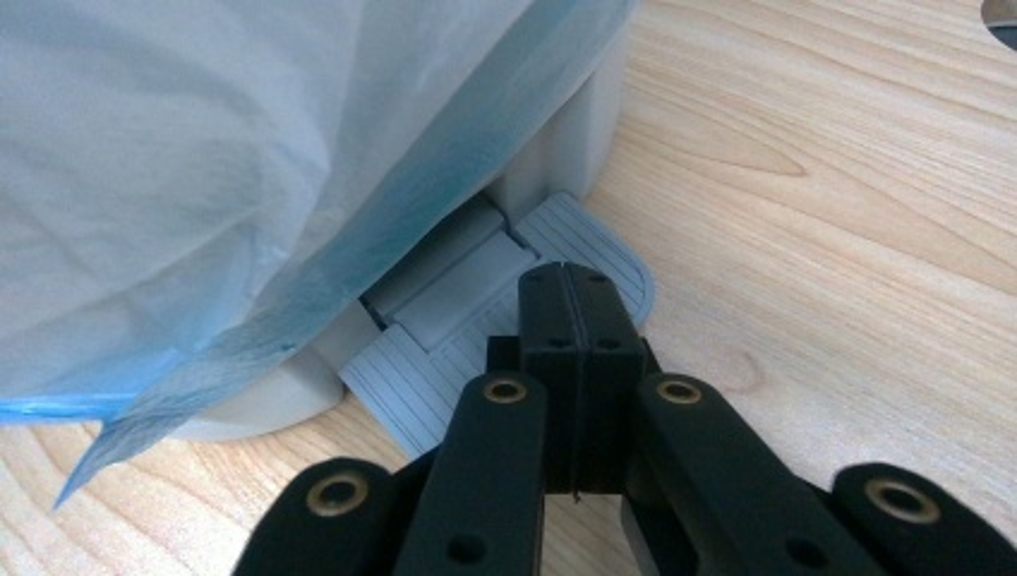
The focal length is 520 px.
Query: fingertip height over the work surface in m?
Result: 0.015 m.
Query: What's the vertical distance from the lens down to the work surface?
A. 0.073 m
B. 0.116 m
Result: B
